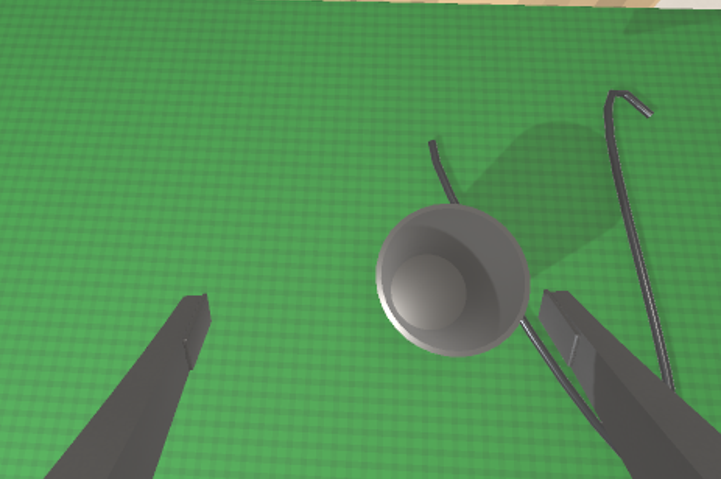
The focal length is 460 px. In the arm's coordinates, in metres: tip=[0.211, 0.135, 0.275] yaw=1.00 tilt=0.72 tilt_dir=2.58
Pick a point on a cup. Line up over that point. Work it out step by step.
Cup: pixel (453, 280)
Going straight down, the gripper lands at: (357, 325)
Gap right in the picture ≈ 0.070 m
Gap up in the picture ≈ 0.031 m
Picture right, in the arm's axes = (cos(yaw), sin(yaw)) = (cos(1.00), sin(1.00)) = (0.540, 0.841)
Picture up, in the arm's axes = (-sin(yaw), cos(yaw)) = (-0.841, 0.540)
Move = gap right × picture right + gap up × picture up = 0.070 × (0.540, 0.841) + 0.031 × (-0.841, 0.540) = (0.012, 0.076) m
New position = tip + move = (0.211, 0.135) + (0.012, 0.076) = (0.223, 0.211) m
Length of the move = √(0.012² + 0.076²) = 0.077 m
Lined up to begin with (within 0.02 m)? 0.077 ≥ 0.02, so no
